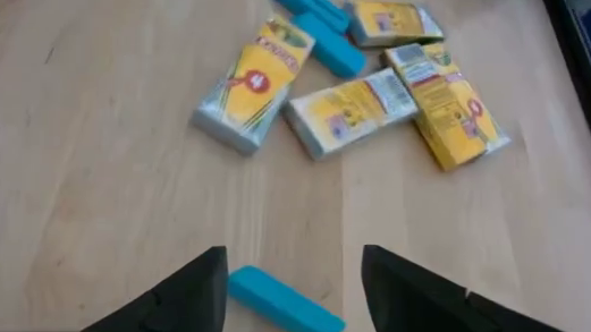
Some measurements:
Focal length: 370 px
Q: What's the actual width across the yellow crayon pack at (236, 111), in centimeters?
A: About 3.5 cm
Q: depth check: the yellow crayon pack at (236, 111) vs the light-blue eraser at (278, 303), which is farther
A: The yellow crayon pack
